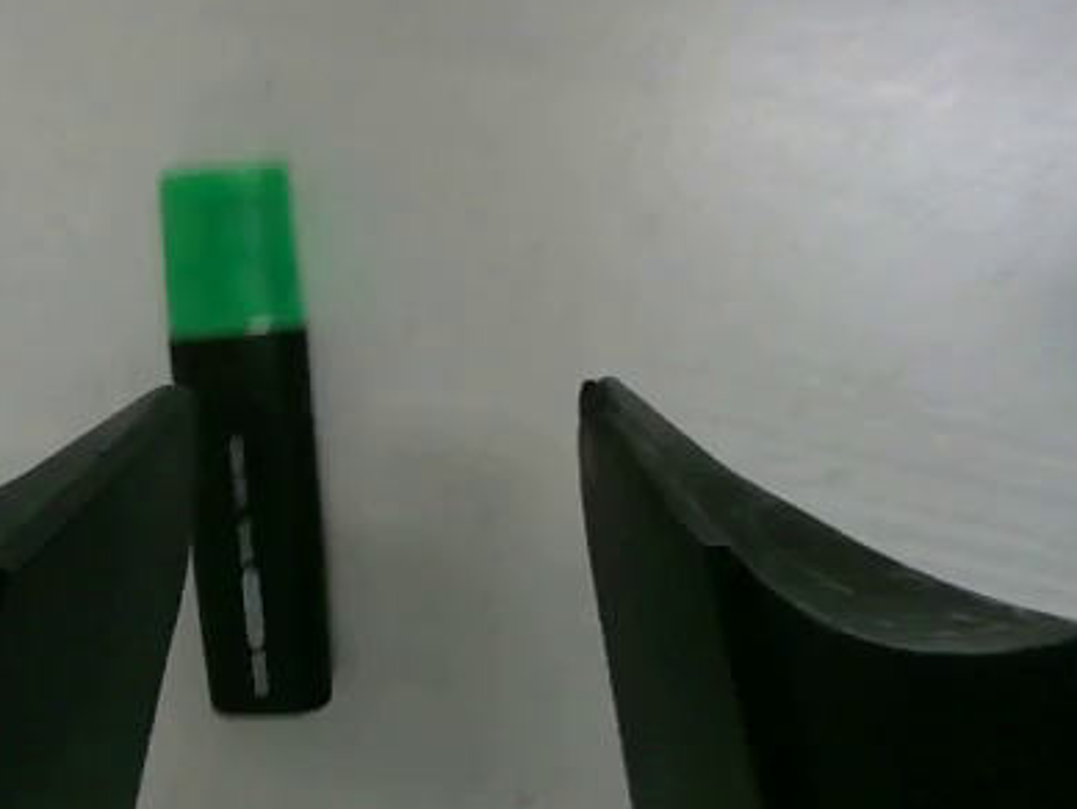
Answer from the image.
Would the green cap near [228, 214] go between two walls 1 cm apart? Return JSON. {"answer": false}
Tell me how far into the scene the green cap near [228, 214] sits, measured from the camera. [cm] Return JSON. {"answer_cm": 21.5}
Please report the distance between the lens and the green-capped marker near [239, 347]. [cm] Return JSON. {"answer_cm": 21.0}
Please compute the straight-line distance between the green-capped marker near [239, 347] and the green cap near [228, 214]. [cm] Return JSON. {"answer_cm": 2.6}
